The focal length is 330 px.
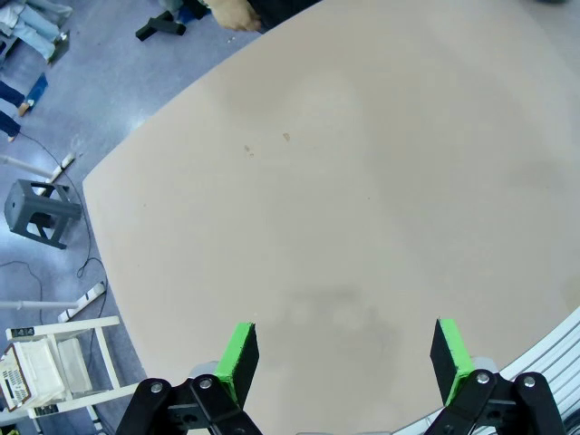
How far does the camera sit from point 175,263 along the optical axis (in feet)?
1.452

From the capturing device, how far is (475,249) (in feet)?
1.095

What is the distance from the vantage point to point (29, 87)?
225.3cm

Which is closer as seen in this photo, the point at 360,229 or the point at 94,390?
the point at 360,229

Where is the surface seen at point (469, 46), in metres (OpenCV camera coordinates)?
(0.253, -0.246, 0.365)

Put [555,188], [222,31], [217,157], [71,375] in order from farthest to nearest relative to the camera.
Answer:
[222,31], [71,375], [217,157], [555,188]

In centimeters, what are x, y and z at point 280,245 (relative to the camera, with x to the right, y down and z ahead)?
(-1.1, 2.9, 40.1)

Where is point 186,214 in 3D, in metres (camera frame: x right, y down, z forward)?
(-0.146, -0.011, 0.449)

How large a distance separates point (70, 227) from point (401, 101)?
2.032 m

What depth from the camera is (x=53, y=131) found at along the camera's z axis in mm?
1952

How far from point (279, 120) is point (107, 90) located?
1.970 m

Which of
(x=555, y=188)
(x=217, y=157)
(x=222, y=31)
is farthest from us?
(x=222, y=31)

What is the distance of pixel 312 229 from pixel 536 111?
345 mm

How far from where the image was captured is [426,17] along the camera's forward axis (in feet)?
1.274

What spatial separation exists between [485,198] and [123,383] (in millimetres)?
1820

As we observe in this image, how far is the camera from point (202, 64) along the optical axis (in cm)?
160.0

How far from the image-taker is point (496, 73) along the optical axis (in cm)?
35.0

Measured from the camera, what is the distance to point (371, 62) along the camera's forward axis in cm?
40.2

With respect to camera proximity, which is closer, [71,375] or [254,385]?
[254,385]

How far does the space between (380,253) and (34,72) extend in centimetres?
356.9

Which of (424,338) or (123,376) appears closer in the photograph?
(424,338)

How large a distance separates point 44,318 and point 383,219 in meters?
2.287

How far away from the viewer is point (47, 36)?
2.035 meters
